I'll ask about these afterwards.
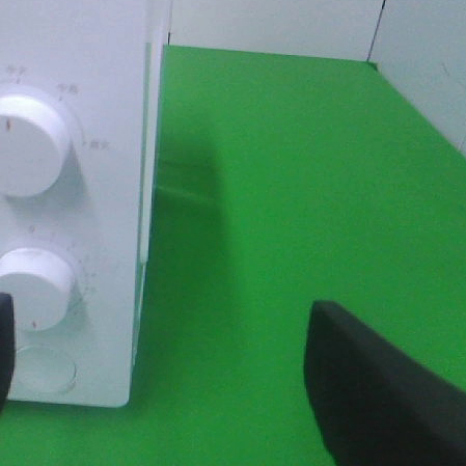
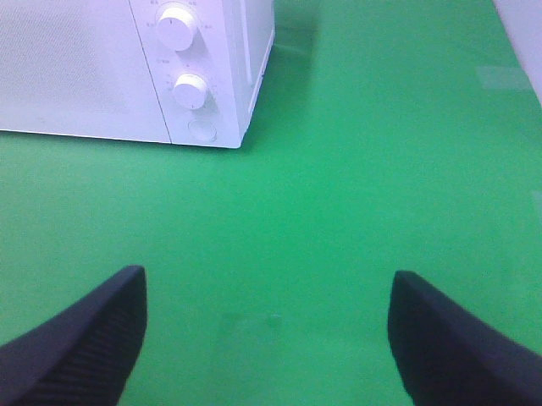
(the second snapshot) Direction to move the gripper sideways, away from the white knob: right.
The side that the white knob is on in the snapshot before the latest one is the left.
